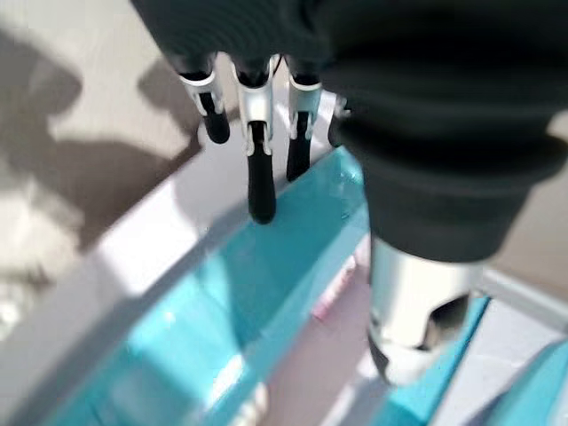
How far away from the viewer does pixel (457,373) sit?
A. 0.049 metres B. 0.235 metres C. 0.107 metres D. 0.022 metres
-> B. 0.235 metres
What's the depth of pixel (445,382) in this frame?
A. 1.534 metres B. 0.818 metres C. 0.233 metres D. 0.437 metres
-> C. 0.233 metres
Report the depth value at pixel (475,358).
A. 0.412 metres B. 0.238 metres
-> B. 0.238 metres
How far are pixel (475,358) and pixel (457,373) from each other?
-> 0.021 metres
